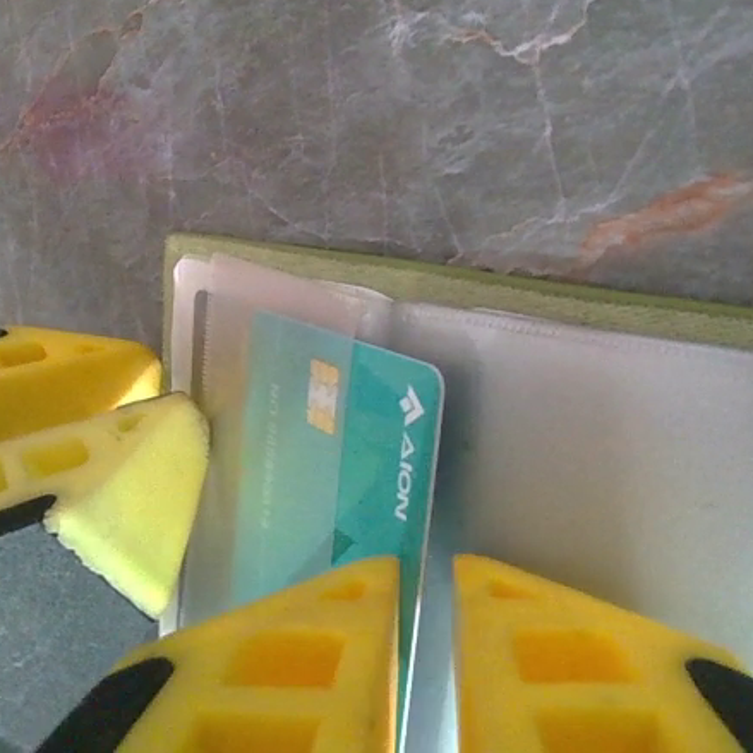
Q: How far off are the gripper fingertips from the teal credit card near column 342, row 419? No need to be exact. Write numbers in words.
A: one inch
